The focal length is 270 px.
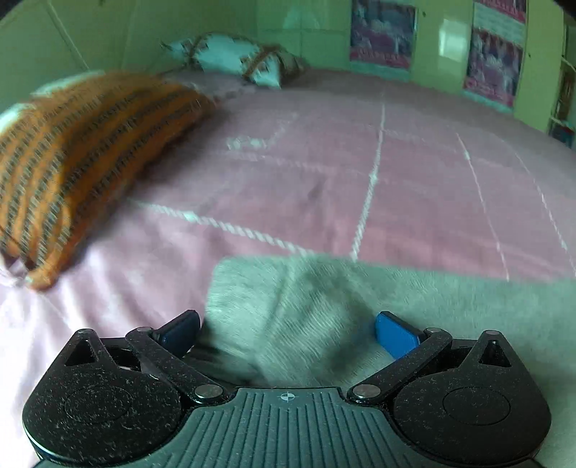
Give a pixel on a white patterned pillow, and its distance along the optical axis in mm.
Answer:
(230, 58), 574 mm

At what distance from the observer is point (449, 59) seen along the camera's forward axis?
1102 millimetres

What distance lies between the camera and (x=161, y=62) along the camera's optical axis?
714 mm

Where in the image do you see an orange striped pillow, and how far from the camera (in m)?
[79, 158], 0.203 m

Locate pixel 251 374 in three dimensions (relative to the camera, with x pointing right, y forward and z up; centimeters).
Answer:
(-1.8, 12.0, -6.0)

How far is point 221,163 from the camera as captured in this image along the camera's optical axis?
0.310 meters

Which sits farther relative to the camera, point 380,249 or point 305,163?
point 305,163

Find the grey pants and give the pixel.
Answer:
[324,302]

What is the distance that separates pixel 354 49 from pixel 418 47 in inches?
16.07

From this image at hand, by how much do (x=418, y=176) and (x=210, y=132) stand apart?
1.017 feet

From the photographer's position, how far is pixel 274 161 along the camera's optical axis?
31.4 centimetres

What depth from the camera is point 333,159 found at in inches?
12.55

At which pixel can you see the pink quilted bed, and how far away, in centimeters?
(324, 179), 28.5 centimeters

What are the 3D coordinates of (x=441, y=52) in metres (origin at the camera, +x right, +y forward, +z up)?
(0.924, 1.091, 1.186)

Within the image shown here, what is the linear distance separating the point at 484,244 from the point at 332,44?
5.484ft

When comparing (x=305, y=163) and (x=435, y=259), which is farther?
(x=305, y=163)

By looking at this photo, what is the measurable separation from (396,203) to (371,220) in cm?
4.5

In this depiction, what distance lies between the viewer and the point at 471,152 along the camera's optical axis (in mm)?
366

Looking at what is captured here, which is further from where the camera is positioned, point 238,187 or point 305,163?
point 305,163

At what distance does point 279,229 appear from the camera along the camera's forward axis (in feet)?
0.732

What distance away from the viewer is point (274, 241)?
212 mm
